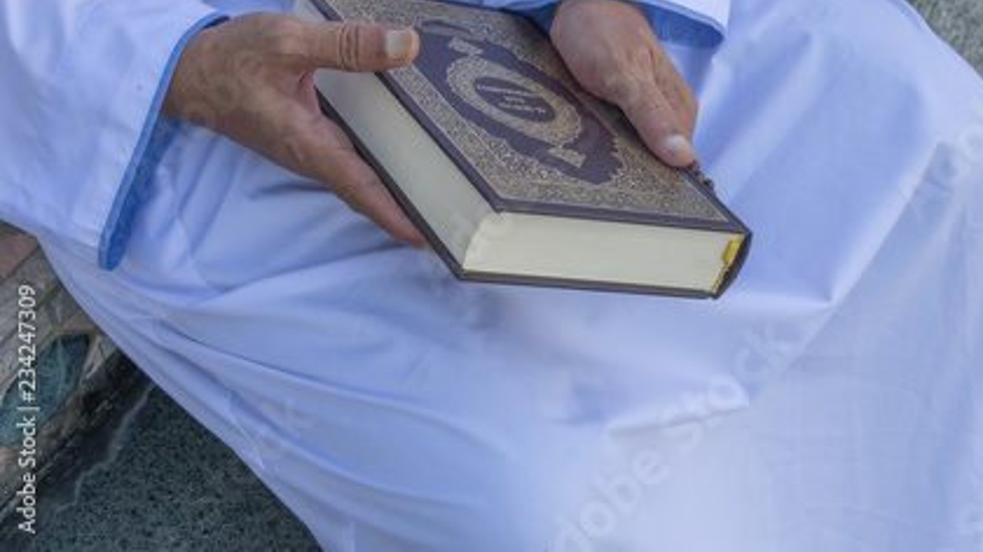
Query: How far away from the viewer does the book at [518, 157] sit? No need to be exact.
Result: Roughly 94 cm.
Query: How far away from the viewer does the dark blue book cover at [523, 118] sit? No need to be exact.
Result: Roughly 98 cm.
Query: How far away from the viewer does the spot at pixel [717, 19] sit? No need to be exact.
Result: Roughly 111 cm.
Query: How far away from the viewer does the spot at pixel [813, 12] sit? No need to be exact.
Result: Roughly 113 cm.
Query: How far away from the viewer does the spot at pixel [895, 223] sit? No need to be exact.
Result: Roughly 107 cm.
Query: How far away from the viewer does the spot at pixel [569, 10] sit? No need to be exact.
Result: Roughly 110 cm.
